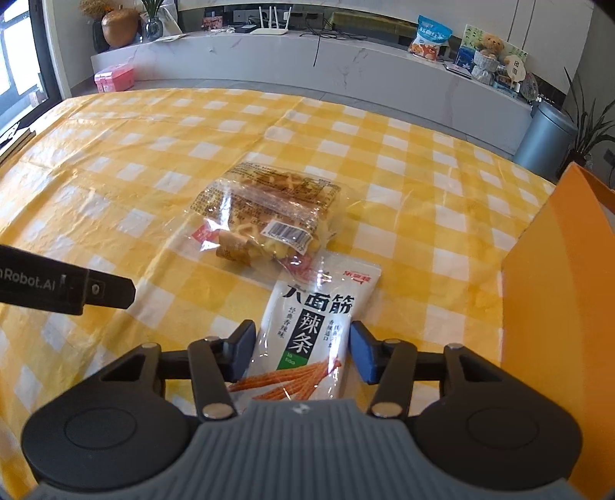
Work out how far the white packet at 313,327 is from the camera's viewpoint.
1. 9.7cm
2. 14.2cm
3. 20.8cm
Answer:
2
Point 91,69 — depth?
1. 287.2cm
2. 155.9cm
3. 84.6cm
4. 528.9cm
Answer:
2
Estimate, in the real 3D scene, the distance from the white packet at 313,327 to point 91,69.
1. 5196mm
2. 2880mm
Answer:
2
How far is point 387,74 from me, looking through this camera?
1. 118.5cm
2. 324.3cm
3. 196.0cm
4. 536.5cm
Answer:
1
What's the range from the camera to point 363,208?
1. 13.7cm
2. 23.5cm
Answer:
2
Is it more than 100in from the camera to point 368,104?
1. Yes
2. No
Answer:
2
